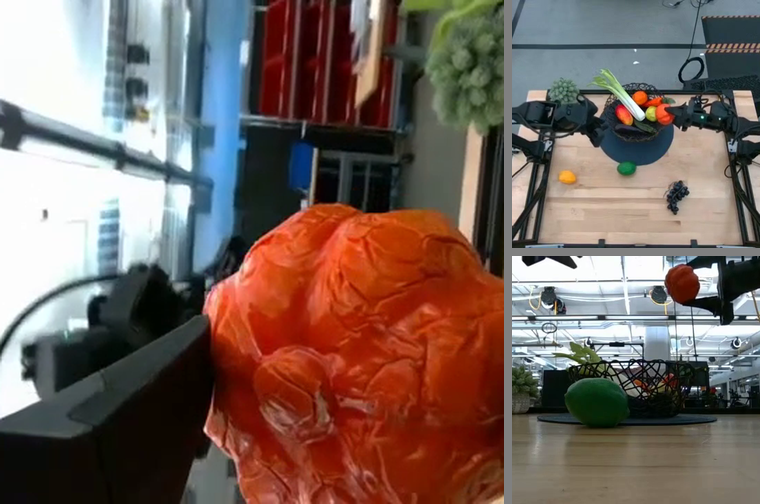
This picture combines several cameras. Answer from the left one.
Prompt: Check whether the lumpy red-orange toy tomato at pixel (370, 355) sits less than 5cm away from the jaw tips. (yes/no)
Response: Yes.

